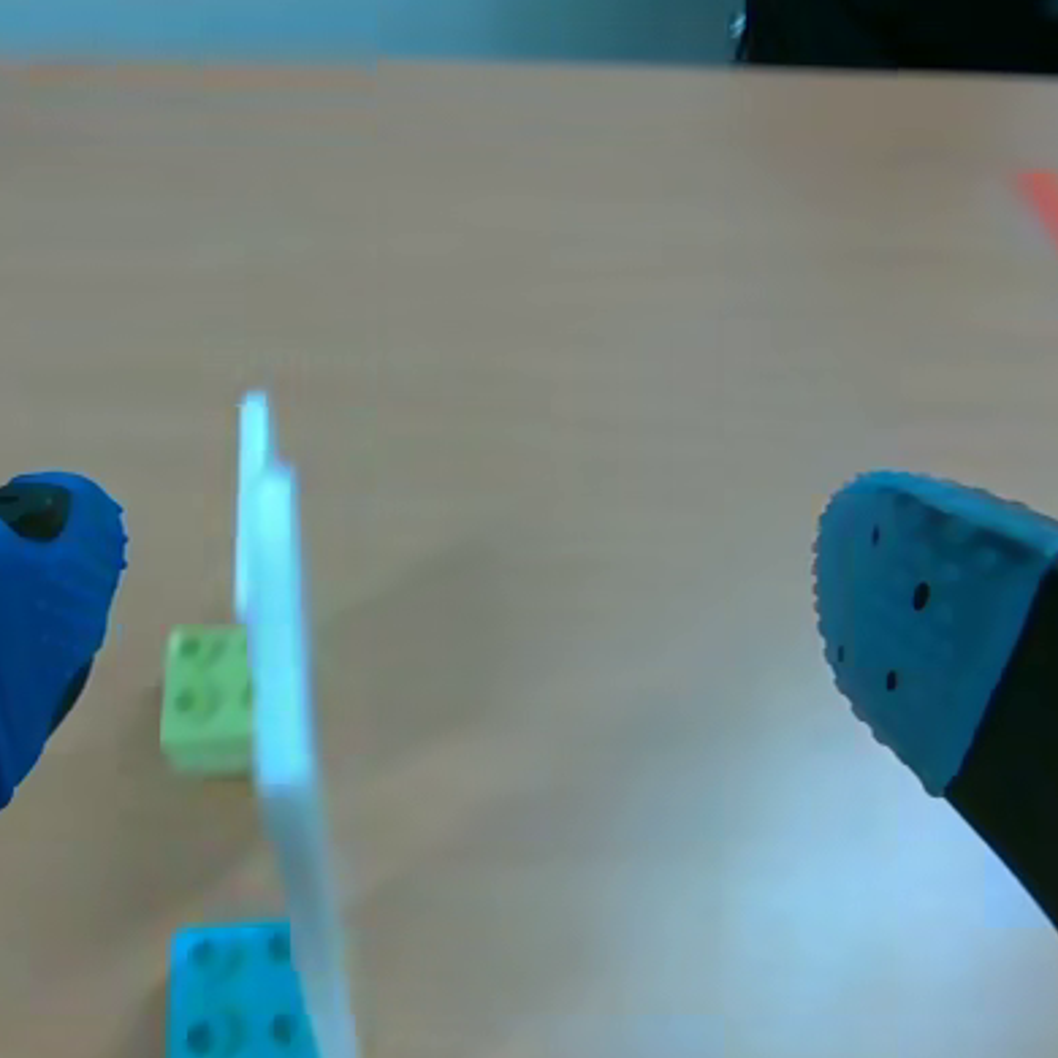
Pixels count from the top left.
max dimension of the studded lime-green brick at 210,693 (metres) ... 0.039
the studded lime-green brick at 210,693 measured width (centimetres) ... 2.2
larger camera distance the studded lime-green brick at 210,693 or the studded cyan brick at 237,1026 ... studded lime-green brick
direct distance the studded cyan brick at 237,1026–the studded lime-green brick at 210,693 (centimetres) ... 8.3
